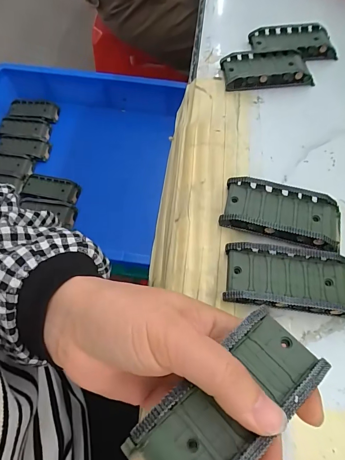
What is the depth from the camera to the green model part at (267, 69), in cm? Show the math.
Edges: (222, 72), (307, 66)
Physical span across the line of sight ≈ 9.4 cm
Apparent span = sqrt((307 - 222)^2 + (72 - 66)^2) = 85 px
Focal length ≈ 320 px
Depth = focal length * physical span / apparent span = 320 * 9.4 / 85 = 35.4 cm
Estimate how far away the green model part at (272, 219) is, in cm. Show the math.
Edges: (226, 200), (340, 226)
Physical span across the line of sight ≈ 9.5 cm
Apparent span = sqrt((340 - 226)^2 + (226 - 200)^2) = 117 px
Depth = focal length * physical span / apparent span = 320 * 9.5 / 117 = 26.0 cm
